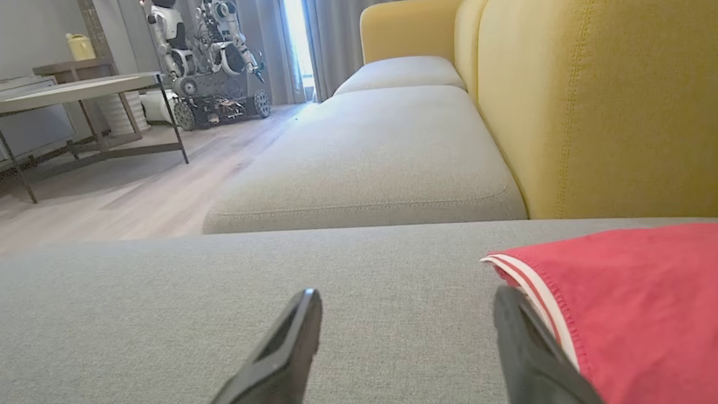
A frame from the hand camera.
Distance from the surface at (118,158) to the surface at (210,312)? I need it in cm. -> Roughly 282.7 cm
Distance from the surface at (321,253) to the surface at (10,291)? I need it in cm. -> Roughly 35.1 cm
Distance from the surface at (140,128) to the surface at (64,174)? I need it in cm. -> Roughly 92.5 cm
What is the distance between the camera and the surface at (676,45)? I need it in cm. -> Roughly 50.6 cm
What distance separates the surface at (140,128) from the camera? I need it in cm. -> Roughly 347.2 cm
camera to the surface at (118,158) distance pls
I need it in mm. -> Roughly 2839 mm
